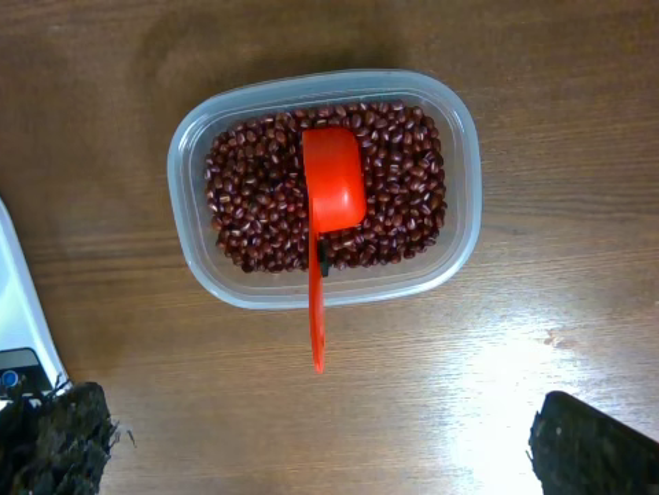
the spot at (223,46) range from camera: 11 in
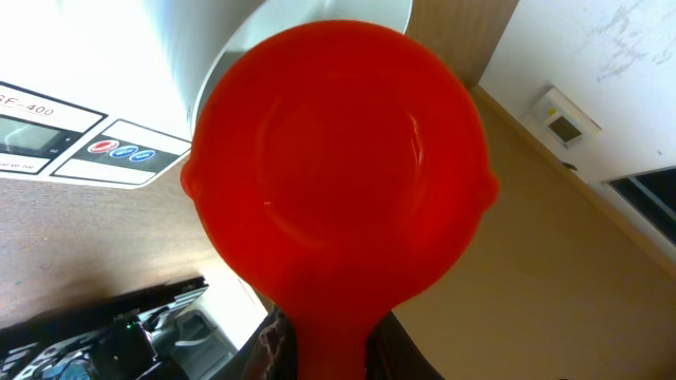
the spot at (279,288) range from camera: 3 in
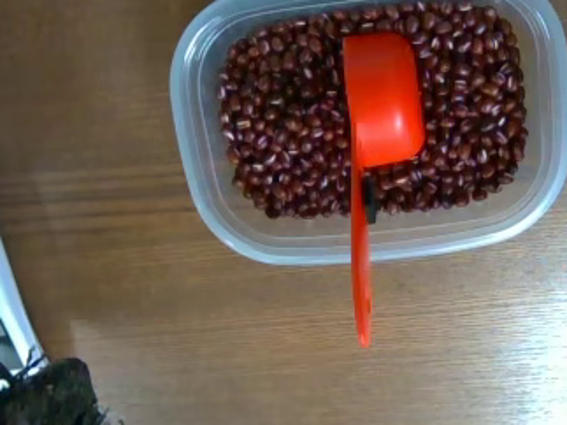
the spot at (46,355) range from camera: 15 in
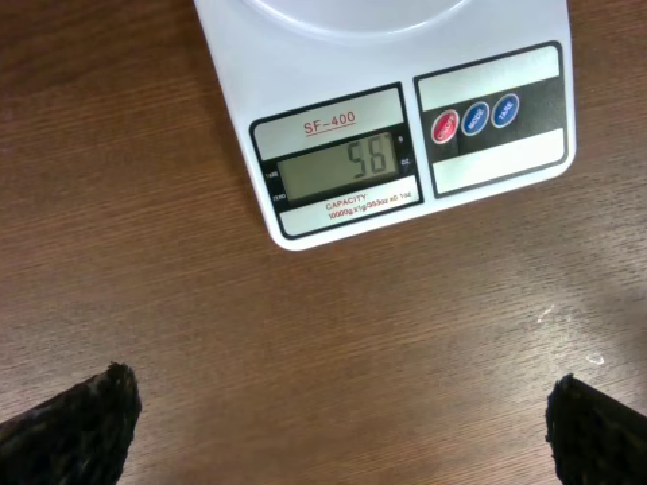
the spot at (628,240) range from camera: 9 in
